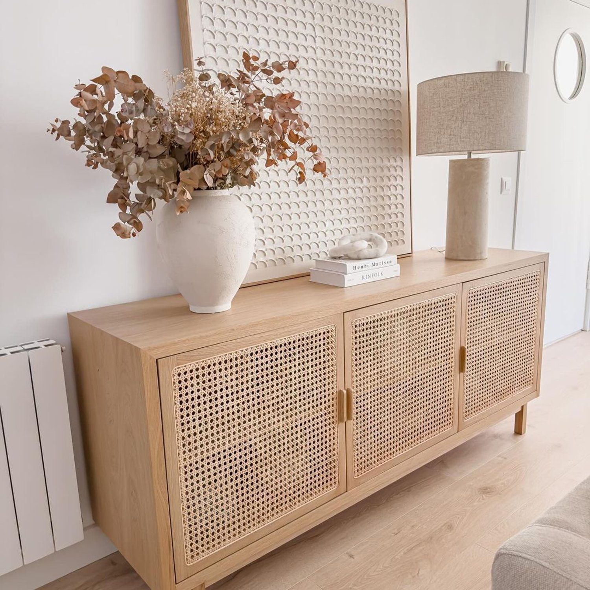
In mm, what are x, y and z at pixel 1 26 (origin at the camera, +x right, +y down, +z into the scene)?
(-715, -653, 1288)

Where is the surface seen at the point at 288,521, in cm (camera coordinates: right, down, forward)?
(-2, 63, 147)

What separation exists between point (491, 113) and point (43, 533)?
2006 millimetres

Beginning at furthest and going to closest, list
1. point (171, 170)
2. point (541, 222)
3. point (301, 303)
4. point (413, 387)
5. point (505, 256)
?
point (541, 222), point (505, 256), point (413, 387), point (301, 303), point (171, 170)

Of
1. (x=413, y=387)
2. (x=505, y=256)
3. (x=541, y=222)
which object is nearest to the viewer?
(x=413, y=387)

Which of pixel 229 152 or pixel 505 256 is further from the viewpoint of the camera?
pixel 505 256

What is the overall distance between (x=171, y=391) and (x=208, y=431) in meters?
0.16

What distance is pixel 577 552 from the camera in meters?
0.83

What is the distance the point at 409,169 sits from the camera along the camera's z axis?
7.39ft

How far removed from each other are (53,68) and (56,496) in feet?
3.71

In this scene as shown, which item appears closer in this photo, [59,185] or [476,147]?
[59,185]

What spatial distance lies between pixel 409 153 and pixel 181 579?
178cm

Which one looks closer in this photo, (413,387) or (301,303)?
(301,303)

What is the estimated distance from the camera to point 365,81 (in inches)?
79.6

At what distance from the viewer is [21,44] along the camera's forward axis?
4.33ft

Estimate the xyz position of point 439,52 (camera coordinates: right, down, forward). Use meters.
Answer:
(0.65, -1.10, 2.39)

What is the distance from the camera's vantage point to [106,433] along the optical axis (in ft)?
4.53

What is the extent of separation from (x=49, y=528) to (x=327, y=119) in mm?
1555

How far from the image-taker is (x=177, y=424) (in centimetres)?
121

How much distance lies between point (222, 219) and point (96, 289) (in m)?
0.48

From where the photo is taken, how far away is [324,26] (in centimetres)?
187

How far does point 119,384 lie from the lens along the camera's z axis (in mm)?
1246

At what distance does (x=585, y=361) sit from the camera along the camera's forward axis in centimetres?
325
